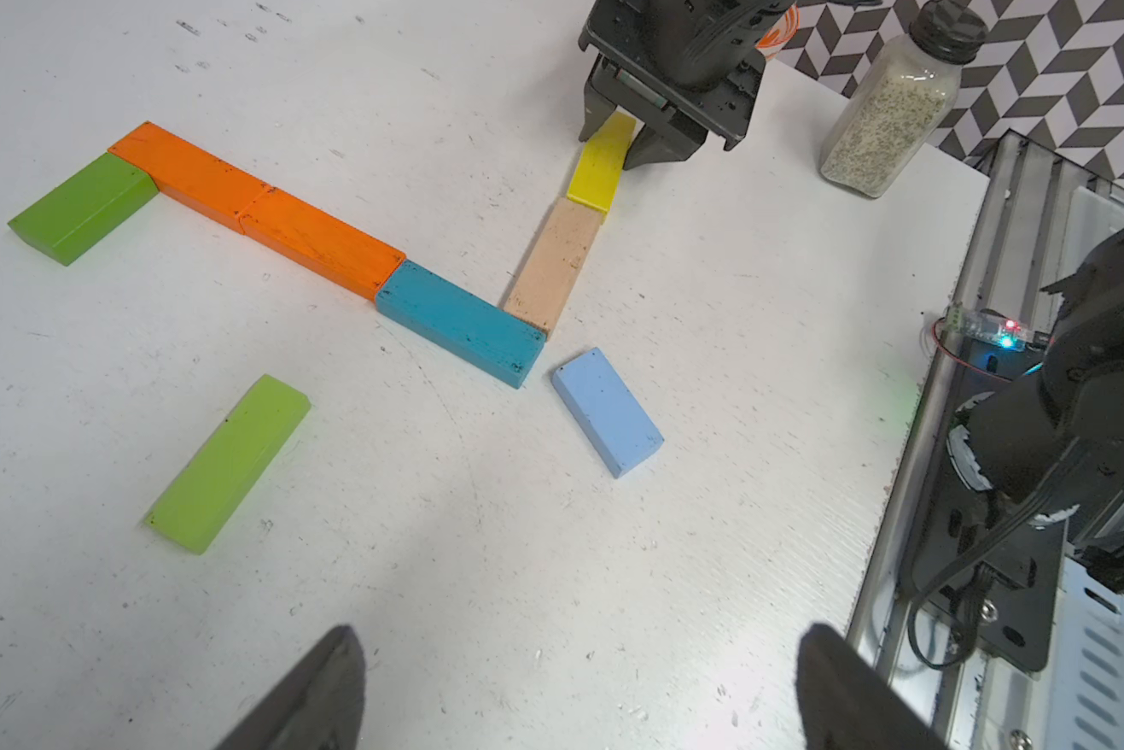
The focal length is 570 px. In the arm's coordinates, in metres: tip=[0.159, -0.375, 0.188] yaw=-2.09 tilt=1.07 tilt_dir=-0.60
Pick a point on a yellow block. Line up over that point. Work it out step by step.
Yellow block: at (594, 184)
Where the gripper would land: (497, 695)
Offset right in the picture: about 0.048 m
Offset up in the picture: about 0.263 m
Picture right, in the arm's axes = (cos(yaw), sin(yaw)) = (cos(-2.09), sin(-2.09)) = (-0.496, -0.868)
Picture up, in the arm's axes = (-sin(yaw), cos(yaw)) = (0.868, -0.496)
Move = offset right * picture right + offset up * picture up = 0.048 * (-0.496, -0.868) + 0.263 * (0.868, -0.496) = (0.204, -0.172) m
New position = tip + move = (0.159, -0.375) + (0.204, -0.172) = (0.363, -0.547) m
Distance to move = sqrt(0.204^2 + (-0.172)^2) = 0.267 m
Lined up before moving (within 0.02 m)? 0.267 >= 0.02, so no
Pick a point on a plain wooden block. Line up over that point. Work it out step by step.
Plain wooden block: at (548, 273)
Where the gripper would land: (497, 695)
Offset right in the picture: about 0.019 m
Offset up in the picture: about 0.194 m
Picture right, in the arm's axes = (cos(yaw), sin(yaw)) = (cos(-2.09), sin(-2.09)) = (-0.496, -0.868)
Picture up, in the arm's axes = (-sin(yaw), cos(yaw)) = (0.868, -0.496)
Move = offset right * picture right + offset up * picture up = 0.019 * (-0.496, -0.868) + 0.194 * (0.868, -0.496) = (0.159, -0.113) m
New position = tip + move = (0.159, -0.375) + (0.159, -0.113) = (0.318, -0.488) m
Distance to move = sqrt(0.159^2 + (-0.113)^2) = 0.195 m
Lined up before moving (within 0.02 m)? 0.195 >= 0.02, so no
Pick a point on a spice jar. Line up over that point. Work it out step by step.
Spice jar: at (907, 92)
Where the gripper would land: (497, 695)
Offset right in the picture: about 0.228 m
Offset up in the picture: about 0.292 m
Picture right, in the arm's axes = (cos(yaw), sin(yaw)) = (cos(-2.09), sin(-2.09)) = (-0.496, -0.868)
Picture up, in the arm's axes = (-sin(yaw), cos(yaw)) = (0.868, -0.496)
Move = offset right * picture right + offset up * picture up = 0.228 * (-0.496, -0.868) + 0.292 * (0.868, -0.496) = (0.140, -0.343) m
New position = tip + move = (0.159, -0.375) + (0.140, -0.343) = (0.299, -0.718) m
Distance to move = sqrt(0.140^2 + (-0.343)^2) = 0.370 m
Lined up before moving (within 0.02 m)? 0.370 >= 0.02, so no
